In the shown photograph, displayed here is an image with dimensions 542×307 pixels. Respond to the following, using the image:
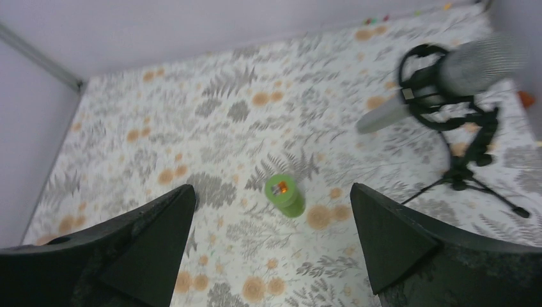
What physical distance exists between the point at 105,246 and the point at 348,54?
673 millimetres

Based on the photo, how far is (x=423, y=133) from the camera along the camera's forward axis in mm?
522

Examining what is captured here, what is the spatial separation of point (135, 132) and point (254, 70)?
35.8cm

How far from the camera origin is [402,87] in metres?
0.285

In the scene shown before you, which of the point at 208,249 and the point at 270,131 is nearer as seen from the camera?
the point at 208,249

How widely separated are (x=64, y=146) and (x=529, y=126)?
1108 millimetres

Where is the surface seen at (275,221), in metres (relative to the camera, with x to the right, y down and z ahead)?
(0.004, 0.124, 0.529)

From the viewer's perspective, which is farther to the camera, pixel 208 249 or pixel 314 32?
pixel 314 32

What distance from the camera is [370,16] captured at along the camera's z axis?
2.226ft

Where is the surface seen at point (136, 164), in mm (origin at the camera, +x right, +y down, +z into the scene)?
(-341, 20, 684)

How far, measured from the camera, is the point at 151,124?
2.392 feet

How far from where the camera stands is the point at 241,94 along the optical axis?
68.8cm

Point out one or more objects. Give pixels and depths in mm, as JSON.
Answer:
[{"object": "microphone", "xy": [447, 77], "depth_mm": 257}]

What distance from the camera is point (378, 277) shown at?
4.47 inches

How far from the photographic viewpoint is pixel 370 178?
513mm

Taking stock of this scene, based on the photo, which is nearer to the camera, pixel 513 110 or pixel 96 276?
pixel 96 276

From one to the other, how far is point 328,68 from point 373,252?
590 mm

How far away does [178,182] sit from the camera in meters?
0.628
